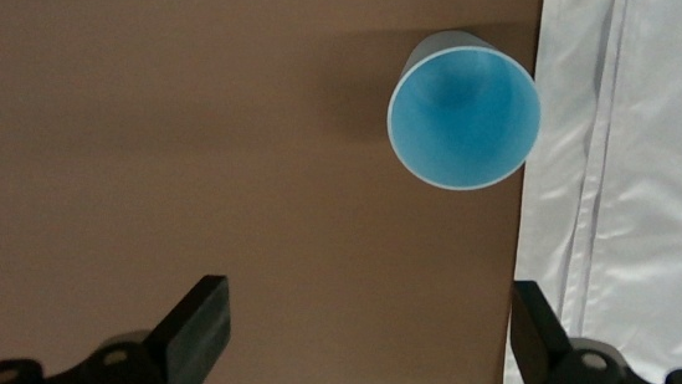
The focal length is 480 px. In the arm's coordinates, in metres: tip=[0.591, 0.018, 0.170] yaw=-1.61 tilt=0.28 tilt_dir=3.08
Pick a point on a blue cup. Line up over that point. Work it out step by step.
Blue cup: at (465, 108)
Spot straight below the gripper: (386, 121)
Offset right in the picture ≈ 0.053 m
Offset up in the picture ≈ 0.011 m
Picture right, in the arm's axes = (cos(yaw), sin(yaw)) = (cos(-1.61), sin(-1.61)) = (-0.039, -0.999)
Picture up, in the arm's axes = (-sin(yaw), cos(yaw)) = (0.999, -0.039)
Move = offset right · picture right + offset up · picture up = 0.053 · (-0.039, -0.999) + 0.011 · (0.999, -0.039) = (0.009, -0.053) m
Goal = tip + move = (0.591, 0.018) + (0.009, -0.053) = (0.600, -0.035) m
Distance to move = √(0.009² + (-0.053)²) = 0.054 m
Lined up to begin with (within 0.02 m)? 0.054 ≥ 0.02, so no
